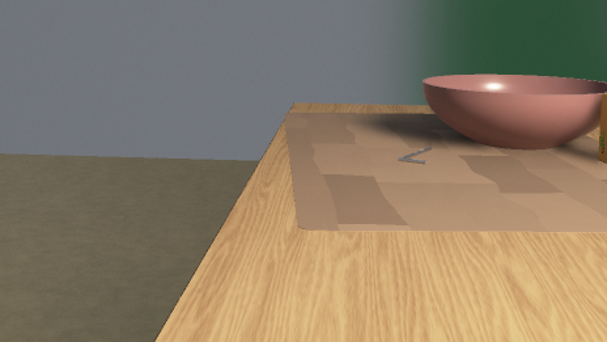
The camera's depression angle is 12 degrees.
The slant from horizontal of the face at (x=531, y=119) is 56 degrees.
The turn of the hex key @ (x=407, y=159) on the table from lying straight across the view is 59 degrees.
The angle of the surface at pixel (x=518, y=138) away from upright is 57 degrees.
